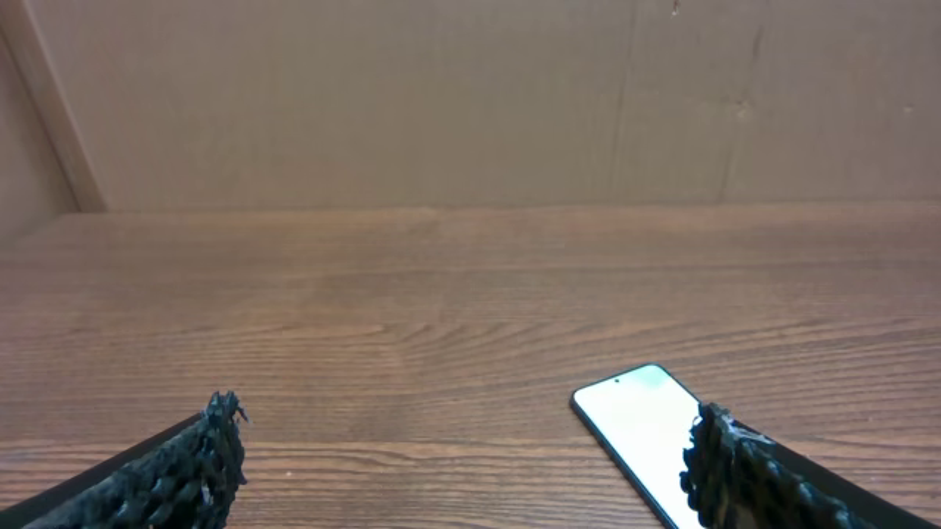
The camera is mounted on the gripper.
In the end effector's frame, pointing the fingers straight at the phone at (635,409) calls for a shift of 10.8 centimetres right and 15.0 centimetres down.
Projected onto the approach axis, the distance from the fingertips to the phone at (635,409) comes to 16.8 centimetres.
